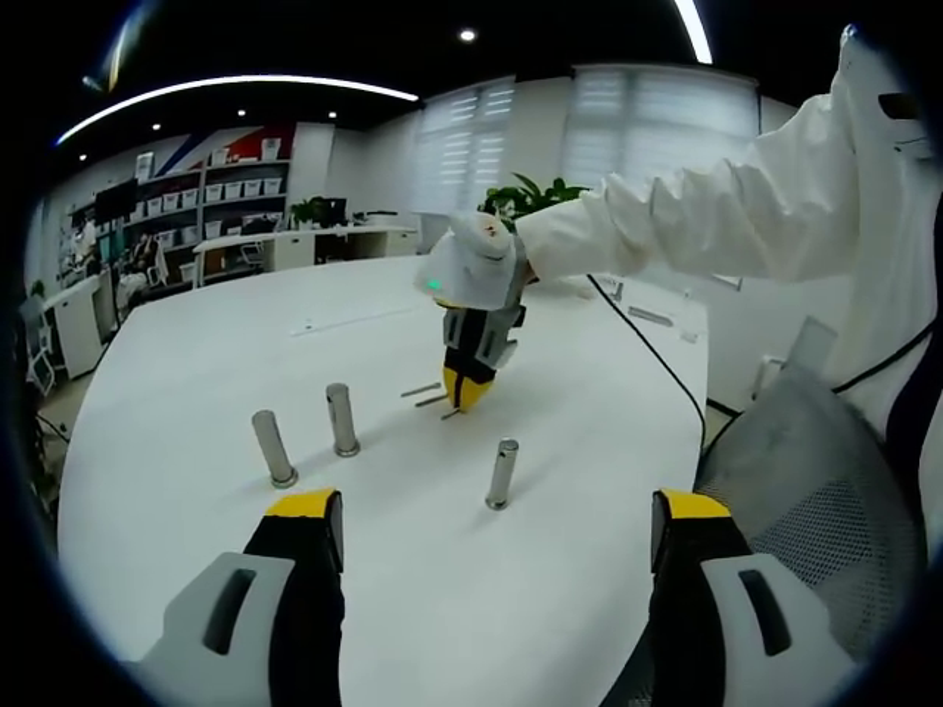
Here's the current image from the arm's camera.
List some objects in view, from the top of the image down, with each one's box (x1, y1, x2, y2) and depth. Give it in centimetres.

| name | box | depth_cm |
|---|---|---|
| white window blind | [411, 80, 514, 214] | 311.4 |
| white storage bin | [261, 137, 281, 162] | 323.9 |
| green potted plant | [479, 172, 586, 230] | 91.0 |
| white storage bin | [264, 178, 283, 196] | 360.7 |
| white desk | [193, 224, 418, 289] | 238.3 |
| silver metal pin | [326, 383, 361, 457] | 22.5 |
| silver metal pin | [252, 409, 298, 489] | 17.7 |
| silver metal pin | [486, 437, 519, 511] | 22.3 |

